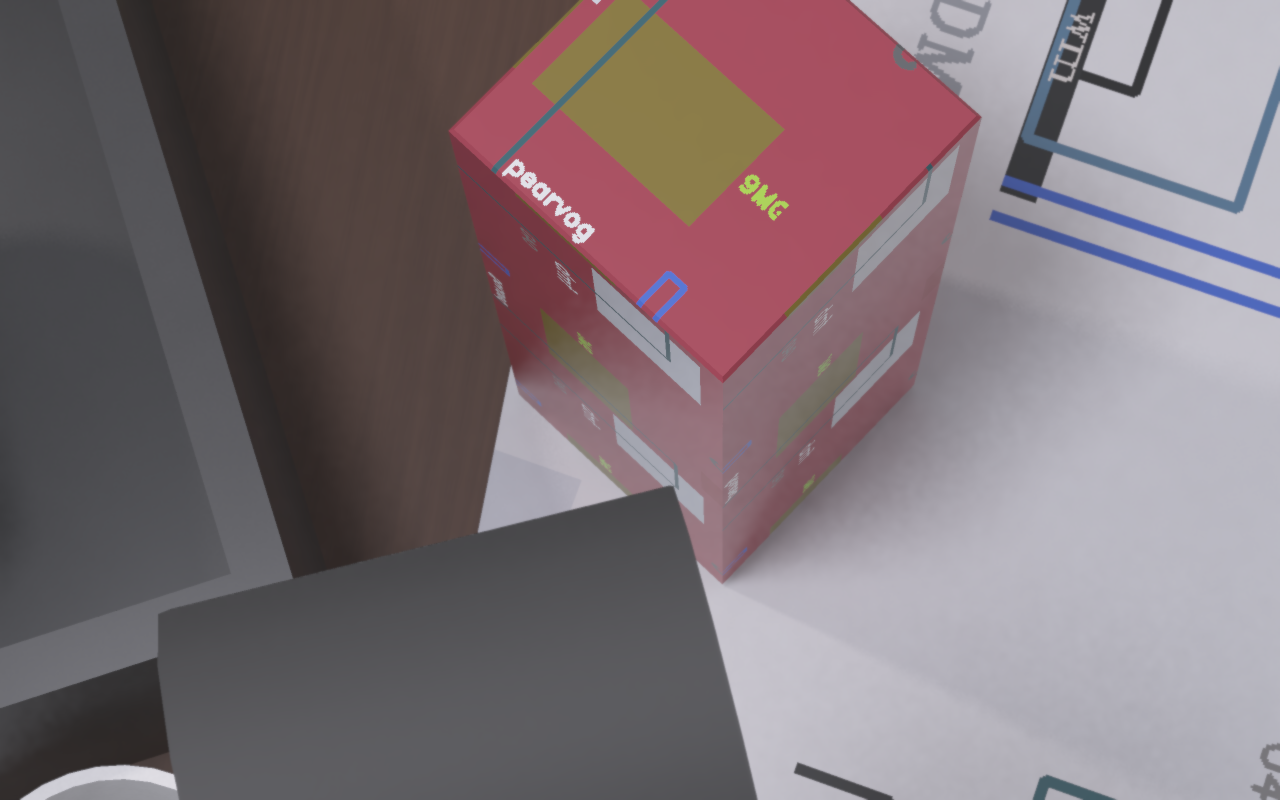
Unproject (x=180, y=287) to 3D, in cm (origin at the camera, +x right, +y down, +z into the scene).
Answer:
(-9.9, -2.4, 69.8)

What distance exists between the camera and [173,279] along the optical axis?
69.8cm

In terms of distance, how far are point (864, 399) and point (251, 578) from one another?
0.158 m

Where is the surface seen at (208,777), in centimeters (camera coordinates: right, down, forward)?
(-4.8, 4.2, 36.4)

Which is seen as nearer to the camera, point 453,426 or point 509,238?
point 509,238

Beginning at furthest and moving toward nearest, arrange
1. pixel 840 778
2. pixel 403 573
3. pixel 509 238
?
pixel 840 778 → pixel 509 238 → pixel 403 573

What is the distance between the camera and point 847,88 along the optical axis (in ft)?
1.974

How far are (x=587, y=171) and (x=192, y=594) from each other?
14.5 cm

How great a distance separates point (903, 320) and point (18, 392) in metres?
0.237

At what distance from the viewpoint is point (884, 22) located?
2.737ft

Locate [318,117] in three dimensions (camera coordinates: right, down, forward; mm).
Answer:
(-82, -72, 832)

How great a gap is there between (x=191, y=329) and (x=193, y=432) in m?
0.023

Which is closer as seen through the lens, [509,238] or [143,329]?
[509,238]

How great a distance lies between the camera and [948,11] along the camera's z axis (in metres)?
0.834

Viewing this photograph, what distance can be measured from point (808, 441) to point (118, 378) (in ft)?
0.613

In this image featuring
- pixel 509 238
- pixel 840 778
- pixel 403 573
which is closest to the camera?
pixel 403 573

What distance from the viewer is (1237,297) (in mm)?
816

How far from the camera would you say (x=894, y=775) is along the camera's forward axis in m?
0.791

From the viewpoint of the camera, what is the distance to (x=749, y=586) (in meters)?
0.802

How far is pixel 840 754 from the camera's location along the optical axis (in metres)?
0.792

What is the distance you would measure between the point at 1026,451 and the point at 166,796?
233mm

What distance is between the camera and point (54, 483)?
2.654 ft

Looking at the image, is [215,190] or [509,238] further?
[215,190]
